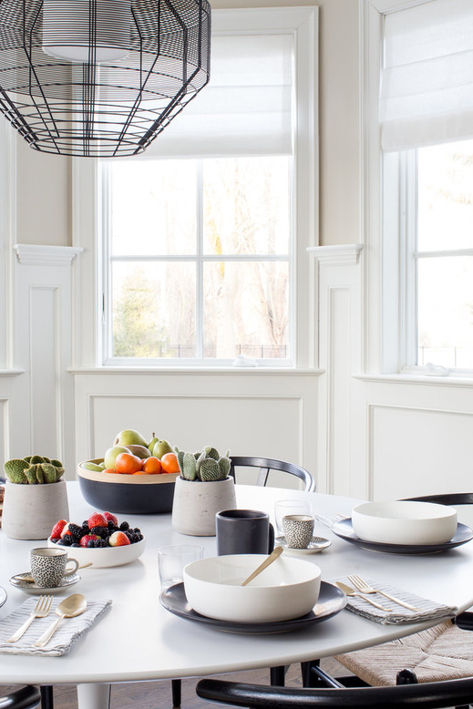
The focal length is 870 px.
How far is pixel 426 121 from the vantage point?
3448 millimetres

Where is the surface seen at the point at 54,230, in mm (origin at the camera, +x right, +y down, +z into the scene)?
(-823, -561, 3903)

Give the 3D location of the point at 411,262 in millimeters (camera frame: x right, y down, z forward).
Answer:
(740, -388, 3689)

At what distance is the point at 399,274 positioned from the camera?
3.69 metres

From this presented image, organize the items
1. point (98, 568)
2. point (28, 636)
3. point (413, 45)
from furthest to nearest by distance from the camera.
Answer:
point (413, 45) > point (98, 568) > point (28, 636)

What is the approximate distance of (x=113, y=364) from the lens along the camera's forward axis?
13.2ft

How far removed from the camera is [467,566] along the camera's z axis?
1633mm

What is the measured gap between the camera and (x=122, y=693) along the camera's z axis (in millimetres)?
2746

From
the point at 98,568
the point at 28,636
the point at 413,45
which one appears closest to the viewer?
the point at 28,636

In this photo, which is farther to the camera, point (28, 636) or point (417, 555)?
point (417, 555)

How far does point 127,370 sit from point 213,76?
137 centimetres

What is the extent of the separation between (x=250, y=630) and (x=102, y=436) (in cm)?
277

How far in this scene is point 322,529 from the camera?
1.90 metres

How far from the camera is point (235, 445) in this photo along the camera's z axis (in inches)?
153

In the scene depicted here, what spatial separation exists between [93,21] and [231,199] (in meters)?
2.37

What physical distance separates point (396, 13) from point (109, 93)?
1956 mm

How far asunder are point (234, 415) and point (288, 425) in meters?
0.24

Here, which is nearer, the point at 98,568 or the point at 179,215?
the point at 98,568

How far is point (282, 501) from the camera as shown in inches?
71.2

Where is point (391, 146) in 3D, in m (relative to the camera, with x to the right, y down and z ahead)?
(0.64, -0.85, 3.57)

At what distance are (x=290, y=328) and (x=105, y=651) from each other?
9.09ft

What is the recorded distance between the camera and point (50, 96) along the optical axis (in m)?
1.89
